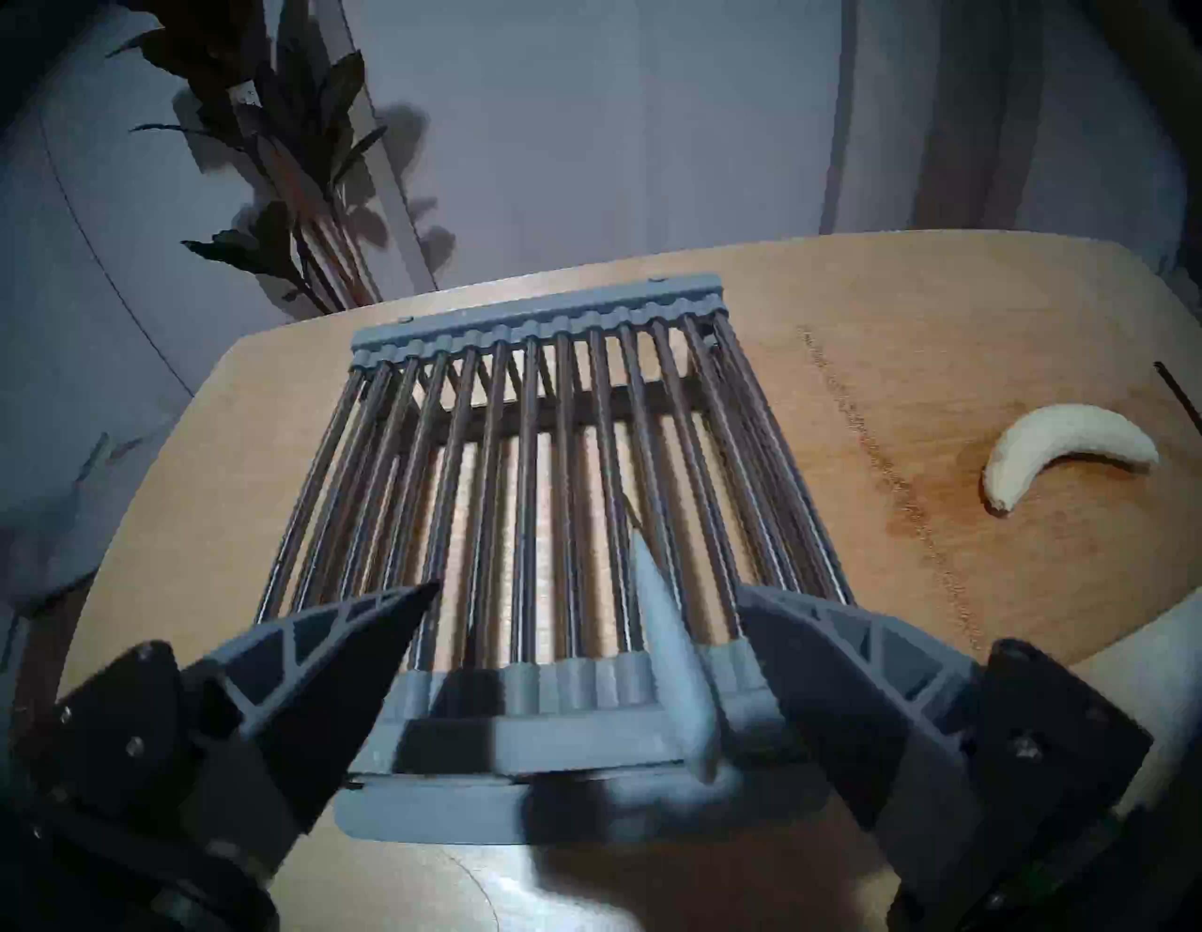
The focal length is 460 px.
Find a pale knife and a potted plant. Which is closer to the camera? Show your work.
Pale knife: at (670, 663), depth: about 9.9 cm
Potted plant: at (288, 164), depth: about 100.2 cm
Compare the depths: 9.9 < 100.2
Closer to the camera: pale knife
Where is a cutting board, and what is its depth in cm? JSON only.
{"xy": [910, 392], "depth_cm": 26.7}
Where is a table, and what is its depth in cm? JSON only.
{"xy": [214, 454], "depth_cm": 35.1}
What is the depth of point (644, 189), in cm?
139.1
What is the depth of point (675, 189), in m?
1.282
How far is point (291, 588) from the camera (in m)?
0.254
